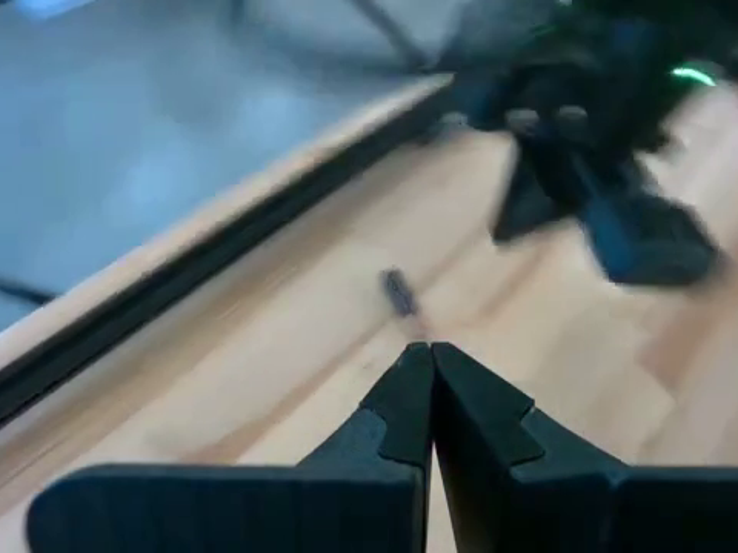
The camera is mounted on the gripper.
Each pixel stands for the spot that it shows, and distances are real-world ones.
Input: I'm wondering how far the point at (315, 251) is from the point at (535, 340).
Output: distance from the point at (535, 340) to the point at (315, 251) is roughly 167 millimetres
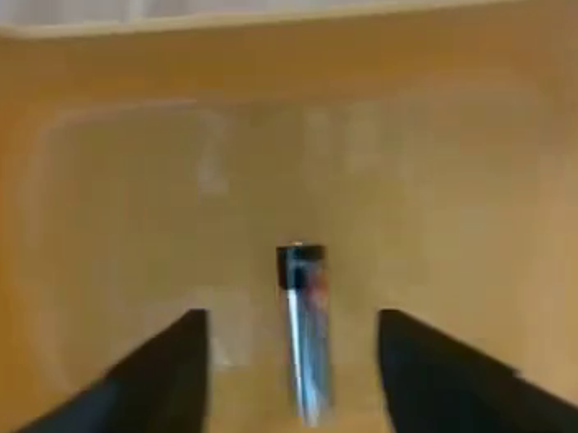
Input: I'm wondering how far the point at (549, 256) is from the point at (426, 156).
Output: distance from the point at (426, 156) to the point at (549, 256) is roughly 56 millimetres
